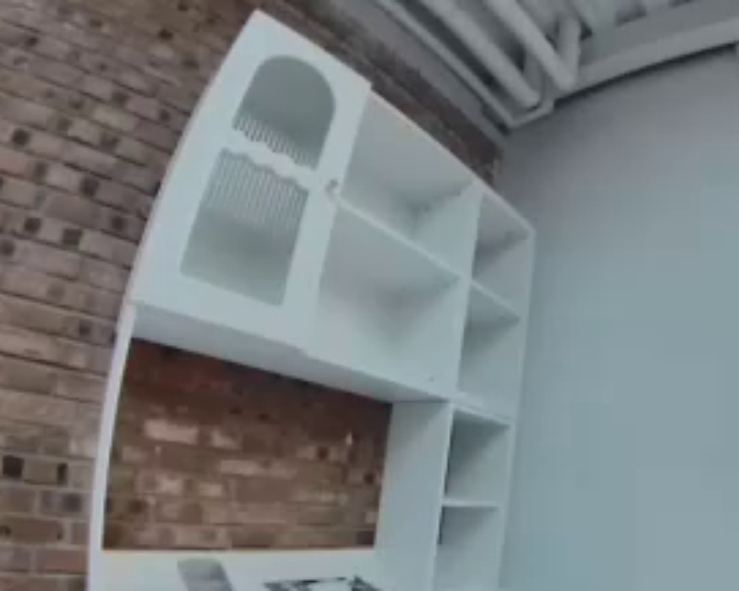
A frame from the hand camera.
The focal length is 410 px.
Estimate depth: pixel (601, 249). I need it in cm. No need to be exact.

about 130 cm

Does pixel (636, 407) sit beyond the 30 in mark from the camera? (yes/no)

yes

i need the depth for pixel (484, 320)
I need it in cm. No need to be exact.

about 130 cm

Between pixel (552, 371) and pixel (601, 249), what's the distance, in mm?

about 458 mm

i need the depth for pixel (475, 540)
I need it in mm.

about 1027 mm

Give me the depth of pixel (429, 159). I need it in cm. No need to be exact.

about 118 cm

